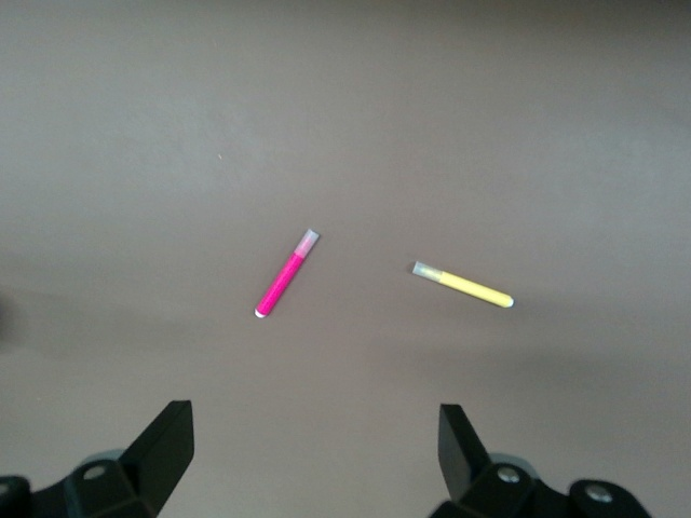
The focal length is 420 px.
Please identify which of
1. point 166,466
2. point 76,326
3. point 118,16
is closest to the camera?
point 166,466

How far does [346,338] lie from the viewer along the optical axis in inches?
21.72

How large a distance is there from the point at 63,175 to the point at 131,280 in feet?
0.53

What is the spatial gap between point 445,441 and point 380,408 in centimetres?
44.1

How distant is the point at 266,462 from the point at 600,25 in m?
0.70

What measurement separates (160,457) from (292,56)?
1.632ft

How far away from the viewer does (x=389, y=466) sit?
0.57m

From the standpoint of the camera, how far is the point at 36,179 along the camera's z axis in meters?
0.55

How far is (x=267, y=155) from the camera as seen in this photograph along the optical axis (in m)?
0.53

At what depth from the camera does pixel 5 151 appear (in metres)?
0.54

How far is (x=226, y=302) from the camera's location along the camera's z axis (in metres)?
0.55

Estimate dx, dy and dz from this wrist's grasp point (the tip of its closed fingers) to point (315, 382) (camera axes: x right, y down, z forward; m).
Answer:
(-0.033, 0.104, 0.398)

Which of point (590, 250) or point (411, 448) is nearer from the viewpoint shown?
point (590, 250)

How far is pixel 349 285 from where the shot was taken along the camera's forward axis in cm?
54.3

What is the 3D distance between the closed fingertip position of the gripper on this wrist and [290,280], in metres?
0.39

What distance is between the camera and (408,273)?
0.54 meters

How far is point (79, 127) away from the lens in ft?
1.75

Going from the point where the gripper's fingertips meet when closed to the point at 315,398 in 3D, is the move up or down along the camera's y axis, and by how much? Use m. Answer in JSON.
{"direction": "down", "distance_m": 0.127}

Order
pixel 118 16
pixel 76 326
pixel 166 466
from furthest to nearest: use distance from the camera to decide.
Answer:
1. pixel 76 326
2. pixel 118 16
3. pixel 166 466

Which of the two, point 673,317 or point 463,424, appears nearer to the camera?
point 463,424

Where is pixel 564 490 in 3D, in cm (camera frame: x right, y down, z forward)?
(29.4, 31.3, 56.3)

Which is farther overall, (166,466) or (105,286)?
(105,286)

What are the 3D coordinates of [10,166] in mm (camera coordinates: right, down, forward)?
(-445, -124, 545)

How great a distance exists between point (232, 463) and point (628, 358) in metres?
0.55

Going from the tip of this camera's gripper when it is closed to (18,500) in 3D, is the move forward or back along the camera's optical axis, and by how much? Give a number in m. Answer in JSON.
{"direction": "back", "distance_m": 0.066}

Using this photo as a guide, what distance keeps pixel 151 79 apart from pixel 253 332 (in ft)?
1.15

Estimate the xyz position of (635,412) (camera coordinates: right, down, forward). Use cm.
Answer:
(37.9, 20.1, 54.6)
